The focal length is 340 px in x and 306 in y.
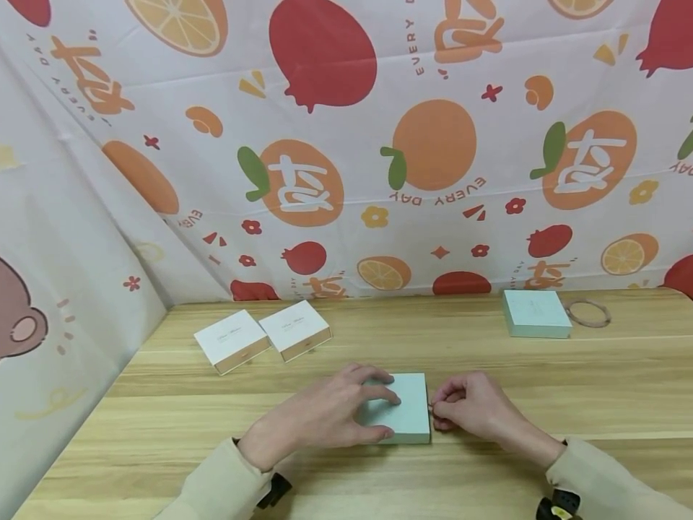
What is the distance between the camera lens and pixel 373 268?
0.61 metres

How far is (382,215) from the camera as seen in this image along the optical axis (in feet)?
1.72

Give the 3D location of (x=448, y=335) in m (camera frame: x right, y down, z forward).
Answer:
(0.176, 0.145, 0.577)

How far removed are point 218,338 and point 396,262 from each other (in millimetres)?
324

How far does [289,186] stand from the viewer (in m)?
0.51

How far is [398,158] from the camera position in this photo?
45.1cm

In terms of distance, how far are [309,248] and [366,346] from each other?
20.7cm

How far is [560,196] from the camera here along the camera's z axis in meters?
0.48

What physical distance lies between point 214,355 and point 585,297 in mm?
654

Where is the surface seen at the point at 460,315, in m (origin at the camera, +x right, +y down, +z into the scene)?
(0.210, 0.114, 0.613)

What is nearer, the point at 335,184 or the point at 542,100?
the point at 542,100

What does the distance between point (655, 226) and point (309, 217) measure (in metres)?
0.57

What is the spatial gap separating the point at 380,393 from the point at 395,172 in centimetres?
32.2

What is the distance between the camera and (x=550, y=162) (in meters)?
0.45

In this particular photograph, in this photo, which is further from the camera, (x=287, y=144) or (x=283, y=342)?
(x=283, y=342)

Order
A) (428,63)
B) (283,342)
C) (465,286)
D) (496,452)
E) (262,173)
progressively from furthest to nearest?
(465,286)
(283,342)
(262,173)
(496,452)
(428,63)

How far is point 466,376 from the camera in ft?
1.39

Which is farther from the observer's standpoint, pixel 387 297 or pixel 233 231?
pixel 387 297

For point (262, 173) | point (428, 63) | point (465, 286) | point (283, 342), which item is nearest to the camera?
point (428, 63)

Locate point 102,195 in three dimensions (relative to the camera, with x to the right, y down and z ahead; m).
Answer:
(-0.349, -0.104, 0.530)

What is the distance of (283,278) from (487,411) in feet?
1.35

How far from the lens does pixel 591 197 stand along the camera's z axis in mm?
485

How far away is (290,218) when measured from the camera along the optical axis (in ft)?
1.79
